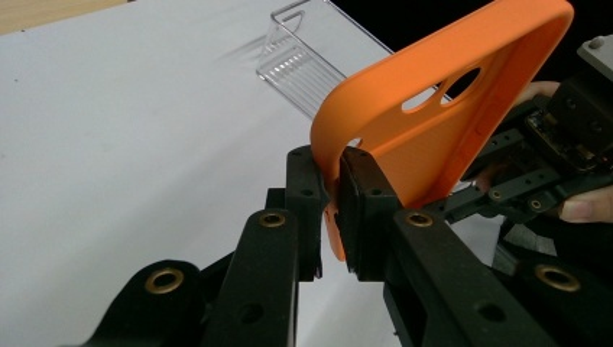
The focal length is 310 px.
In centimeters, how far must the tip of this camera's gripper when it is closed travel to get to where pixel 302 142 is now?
23.2

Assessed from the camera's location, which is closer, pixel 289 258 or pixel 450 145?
pixel 289 258

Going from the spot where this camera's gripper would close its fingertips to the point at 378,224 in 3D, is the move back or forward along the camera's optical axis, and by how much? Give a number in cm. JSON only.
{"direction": "back", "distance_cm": 2.9}

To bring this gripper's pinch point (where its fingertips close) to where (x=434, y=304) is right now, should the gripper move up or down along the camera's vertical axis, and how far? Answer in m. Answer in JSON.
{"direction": "down", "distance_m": 0.021}

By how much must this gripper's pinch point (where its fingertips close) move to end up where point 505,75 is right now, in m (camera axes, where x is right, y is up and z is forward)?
(0.074, 0.043, 0.020)

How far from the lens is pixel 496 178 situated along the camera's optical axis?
0.221 metres

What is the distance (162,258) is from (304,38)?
34.5cm

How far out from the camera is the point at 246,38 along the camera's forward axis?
0.395 meters

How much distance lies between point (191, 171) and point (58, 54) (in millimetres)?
166

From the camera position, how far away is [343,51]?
1.514ft

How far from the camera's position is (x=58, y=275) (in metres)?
0.203

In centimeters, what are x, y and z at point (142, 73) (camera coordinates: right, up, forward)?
(-16.3, 10.0, 30.9)

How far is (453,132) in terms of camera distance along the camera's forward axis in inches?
6.64

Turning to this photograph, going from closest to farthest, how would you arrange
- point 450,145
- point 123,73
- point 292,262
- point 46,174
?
point 292,262 → point 450,145 → point 46,174 → point 123,73

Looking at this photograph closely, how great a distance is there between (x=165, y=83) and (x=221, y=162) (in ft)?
0.343

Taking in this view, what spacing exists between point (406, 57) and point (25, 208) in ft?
0.863

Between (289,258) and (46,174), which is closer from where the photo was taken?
(289,258)

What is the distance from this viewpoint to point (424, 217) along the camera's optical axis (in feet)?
0.251

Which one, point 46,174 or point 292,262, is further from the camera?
point 46,174

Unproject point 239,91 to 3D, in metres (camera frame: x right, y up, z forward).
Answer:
(-0.074, 0.090, 0.344)

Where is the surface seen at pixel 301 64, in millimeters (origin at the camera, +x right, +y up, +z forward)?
(-7, 141, 404)

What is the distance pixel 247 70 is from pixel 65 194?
0.222 m

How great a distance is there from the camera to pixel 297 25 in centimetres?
44.7

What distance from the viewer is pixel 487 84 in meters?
0.140

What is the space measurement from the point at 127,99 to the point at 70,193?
0.334 feet

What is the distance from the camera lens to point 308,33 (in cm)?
45.1

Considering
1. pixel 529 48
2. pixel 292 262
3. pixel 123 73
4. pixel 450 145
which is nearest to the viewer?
pixel 292 262
